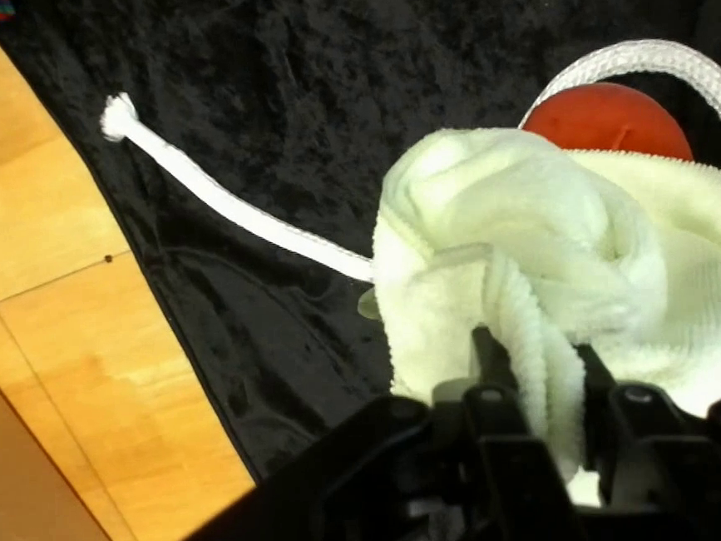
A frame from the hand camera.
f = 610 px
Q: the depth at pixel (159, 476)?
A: From where the picture was taken, pixel (159, 476) is about 44.9 cm away.
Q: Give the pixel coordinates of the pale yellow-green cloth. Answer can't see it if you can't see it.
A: (524, 200)
